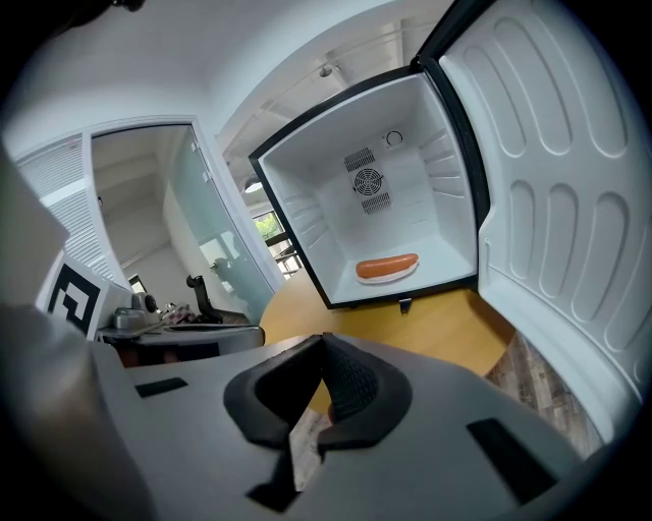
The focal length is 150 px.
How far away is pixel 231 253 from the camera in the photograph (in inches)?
55.77

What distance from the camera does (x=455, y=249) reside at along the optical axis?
0.338 metres

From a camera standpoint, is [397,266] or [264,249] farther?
[264,249]

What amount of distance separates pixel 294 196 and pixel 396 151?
32.6cm

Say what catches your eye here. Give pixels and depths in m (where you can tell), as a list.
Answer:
- open door [550,205]
- plate [390,278]: 0.380 m

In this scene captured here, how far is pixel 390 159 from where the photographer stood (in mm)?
386

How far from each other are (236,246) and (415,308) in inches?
57.39

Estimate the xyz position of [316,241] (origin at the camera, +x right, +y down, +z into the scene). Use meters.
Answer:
(-0.024, -0.048, 0.423)

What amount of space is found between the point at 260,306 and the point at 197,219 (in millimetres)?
1248

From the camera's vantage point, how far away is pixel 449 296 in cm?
30.5

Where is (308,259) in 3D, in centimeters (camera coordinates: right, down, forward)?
(-4.2, 0.3, 38.5)

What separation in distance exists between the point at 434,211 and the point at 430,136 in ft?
0.775

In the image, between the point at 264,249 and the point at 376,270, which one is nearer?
the point at 376,270

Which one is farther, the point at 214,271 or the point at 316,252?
the point at 214,271

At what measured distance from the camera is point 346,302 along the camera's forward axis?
0.410 meters

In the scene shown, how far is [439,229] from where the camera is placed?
42.5 cm

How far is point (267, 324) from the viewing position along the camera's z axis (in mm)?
557

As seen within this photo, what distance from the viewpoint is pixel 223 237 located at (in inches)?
53.24
